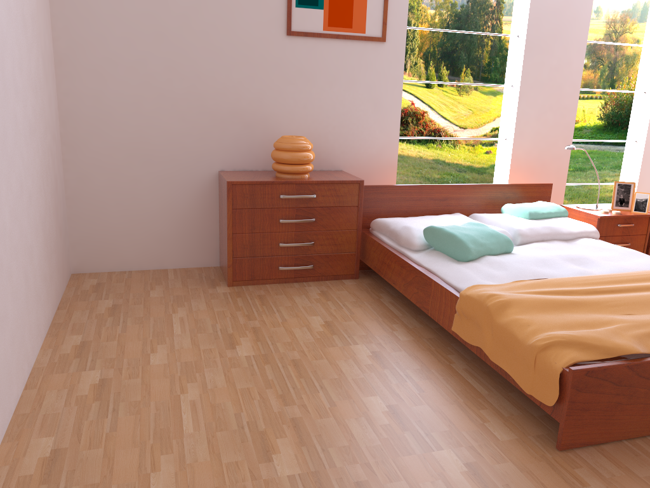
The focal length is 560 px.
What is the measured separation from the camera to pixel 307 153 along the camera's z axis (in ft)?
10.8

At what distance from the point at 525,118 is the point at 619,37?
9.16ft

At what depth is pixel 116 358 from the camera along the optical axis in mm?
2375

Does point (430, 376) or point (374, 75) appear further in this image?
point (374, 75)

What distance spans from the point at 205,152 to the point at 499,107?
3841 millimetres

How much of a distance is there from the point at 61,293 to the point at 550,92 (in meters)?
3.46

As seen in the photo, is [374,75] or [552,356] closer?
[552,356]

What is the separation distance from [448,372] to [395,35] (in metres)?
2.25

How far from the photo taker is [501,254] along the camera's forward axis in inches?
119

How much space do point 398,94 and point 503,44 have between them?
9.35 ft

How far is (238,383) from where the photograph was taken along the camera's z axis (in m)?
2.21

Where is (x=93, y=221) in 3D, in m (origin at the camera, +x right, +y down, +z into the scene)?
(-1.38, -0.13, 3.36)

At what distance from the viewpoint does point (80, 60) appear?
10.3 ft

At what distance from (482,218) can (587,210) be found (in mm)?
745

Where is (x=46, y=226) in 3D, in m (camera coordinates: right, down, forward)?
(-1.32, -0.08, 2.67)

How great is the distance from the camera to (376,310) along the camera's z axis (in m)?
3.01

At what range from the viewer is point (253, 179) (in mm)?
3213

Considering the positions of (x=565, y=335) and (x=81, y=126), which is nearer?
(x=565, y=335)

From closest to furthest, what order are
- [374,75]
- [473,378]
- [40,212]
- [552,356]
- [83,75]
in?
[552,356], [473,378], [40,212], [83,75], [374,75]

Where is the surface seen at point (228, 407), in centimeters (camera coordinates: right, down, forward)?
(-35, 59, 204)

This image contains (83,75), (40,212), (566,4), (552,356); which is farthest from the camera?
(566,4)

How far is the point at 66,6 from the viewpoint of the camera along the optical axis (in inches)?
120

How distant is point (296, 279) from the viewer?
3393mm
